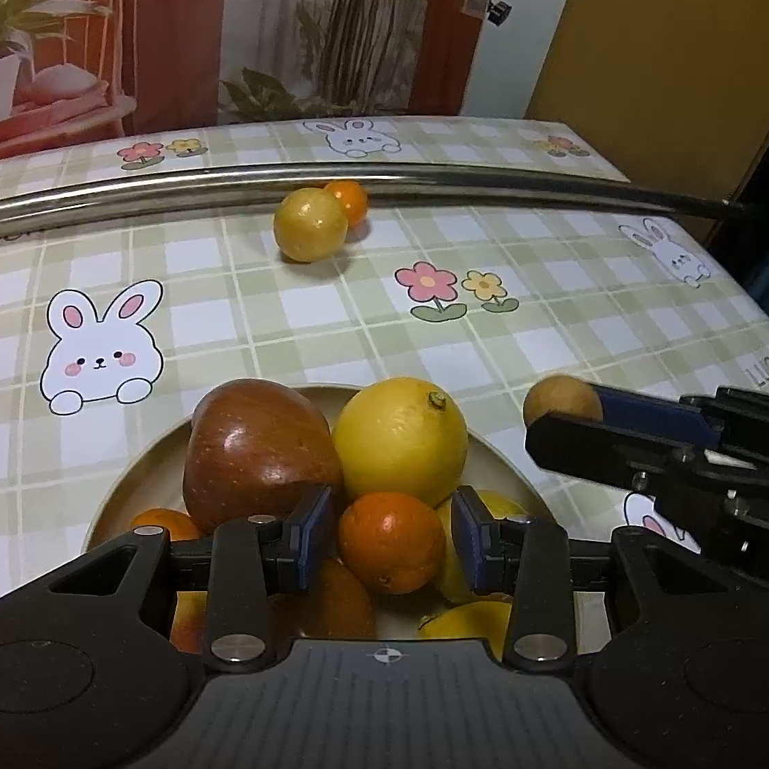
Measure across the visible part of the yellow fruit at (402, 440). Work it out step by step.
True size ≈ 5.1 cm
Endpoints: (332, 433), (467, 447)
Size in pixels = √((467 − 332)² + (447 − 433)²) = 136 px
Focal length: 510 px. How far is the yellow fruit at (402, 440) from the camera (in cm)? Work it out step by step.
Depth = focal length × true size / size in pixels = 510 × 5.1 / 136 = 19.1 cm
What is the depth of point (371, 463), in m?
0.180
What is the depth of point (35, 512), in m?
0.182
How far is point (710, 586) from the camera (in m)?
0.070
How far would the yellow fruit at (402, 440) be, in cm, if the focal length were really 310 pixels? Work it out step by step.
Depth = focal length × true size / size in pixels = 310 × 5.1 / 136 = 11.6 cm
